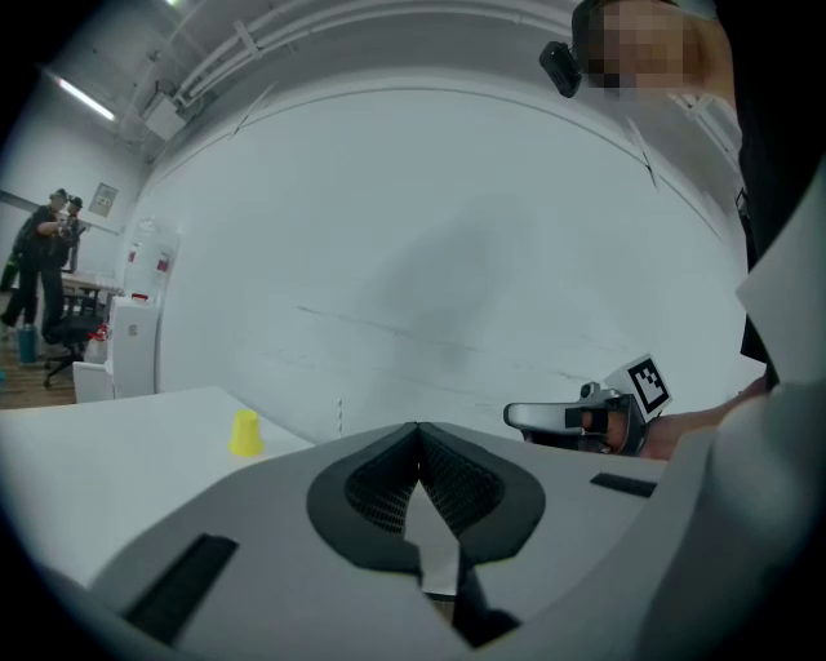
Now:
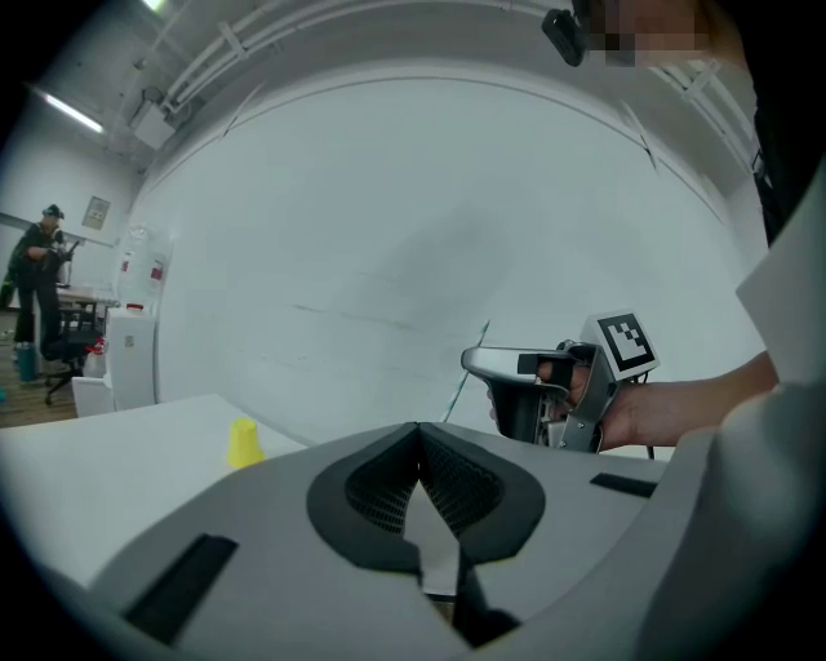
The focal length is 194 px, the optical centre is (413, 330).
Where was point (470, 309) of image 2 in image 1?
[464, 318]
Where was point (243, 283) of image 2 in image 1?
[250, 283]
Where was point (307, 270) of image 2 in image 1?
[313, 274]
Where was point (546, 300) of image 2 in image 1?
[537, 312]
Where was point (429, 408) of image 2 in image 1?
[426, 409]
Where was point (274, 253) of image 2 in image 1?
[281, 256]
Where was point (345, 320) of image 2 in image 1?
[346, 324]
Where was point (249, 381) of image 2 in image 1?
[253, 376]
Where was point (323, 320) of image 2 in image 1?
[326, 323]
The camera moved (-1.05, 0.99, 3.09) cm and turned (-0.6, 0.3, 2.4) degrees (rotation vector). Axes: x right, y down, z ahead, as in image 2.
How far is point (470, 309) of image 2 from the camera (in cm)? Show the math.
In image 1: (464, 318)
Lens distortion: small
Without the rotation = (464, 318) rotated by (0.6, -0.3, -2.4) degrees = (462, 314)
Parallax in x = 462 − 470 = -8 px, too small to triangulate
Depth by eye ≈ 43.0 cm
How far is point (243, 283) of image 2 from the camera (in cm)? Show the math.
In image 1: (250, 283)
Lens distortion: too large to triangulate
Depth by eye ≈ 51.3 cm
